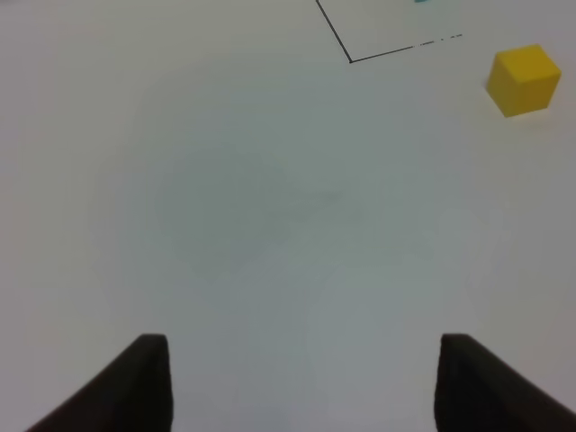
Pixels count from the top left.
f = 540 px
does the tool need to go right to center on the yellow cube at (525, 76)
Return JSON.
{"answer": true}
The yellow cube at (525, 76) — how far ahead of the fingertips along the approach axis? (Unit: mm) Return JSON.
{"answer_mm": 367}
